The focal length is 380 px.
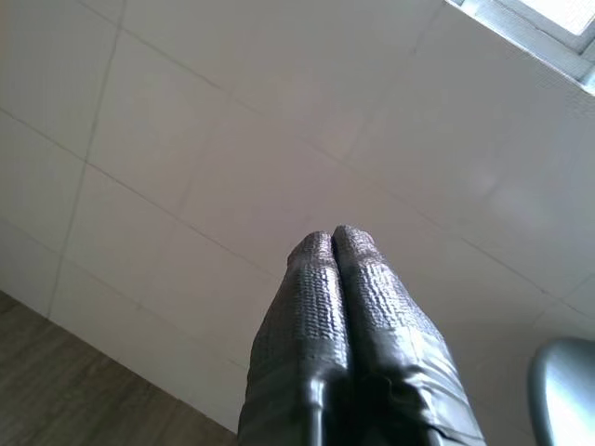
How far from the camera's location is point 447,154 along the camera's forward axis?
0.530 meters

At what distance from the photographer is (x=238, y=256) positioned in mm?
698

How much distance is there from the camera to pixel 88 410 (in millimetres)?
821

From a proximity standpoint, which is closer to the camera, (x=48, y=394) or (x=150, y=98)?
(x=150, y=98)

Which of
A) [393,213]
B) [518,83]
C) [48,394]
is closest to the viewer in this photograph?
[518,83]

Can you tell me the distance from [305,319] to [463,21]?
517mm

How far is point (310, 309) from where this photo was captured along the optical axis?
2.51 inches

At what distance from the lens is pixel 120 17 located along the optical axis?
56.9cm

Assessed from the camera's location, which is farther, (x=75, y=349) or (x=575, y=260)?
(x=75, y=349)

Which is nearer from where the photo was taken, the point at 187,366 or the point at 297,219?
the point at 297,219

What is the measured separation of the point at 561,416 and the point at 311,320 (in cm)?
42.4

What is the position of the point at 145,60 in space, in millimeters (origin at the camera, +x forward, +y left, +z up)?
(586, 237, 246)

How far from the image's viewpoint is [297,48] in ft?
1.712

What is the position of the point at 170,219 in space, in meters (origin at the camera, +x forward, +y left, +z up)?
(0.704, 0.237, -0.002)

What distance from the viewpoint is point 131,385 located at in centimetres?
88.7

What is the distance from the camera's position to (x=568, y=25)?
510 mm

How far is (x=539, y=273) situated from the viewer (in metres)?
0.567

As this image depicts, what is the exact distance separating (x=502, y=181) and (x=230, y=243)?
0.452 m

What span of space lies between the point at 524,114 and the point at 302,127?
0.297 metres

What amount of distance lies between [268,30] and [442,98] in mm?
255

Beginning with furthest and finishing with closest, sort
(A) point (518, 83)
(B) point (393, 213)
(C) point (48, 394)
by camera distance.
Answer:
(C) point (48, 394)
(B) point (393, 213)
(A) point (518, 83)

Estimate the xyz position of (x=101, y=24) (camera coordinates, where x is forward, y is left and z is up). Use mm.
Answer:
(581, 302, 300)

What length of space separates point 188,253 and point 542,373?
1.909ft
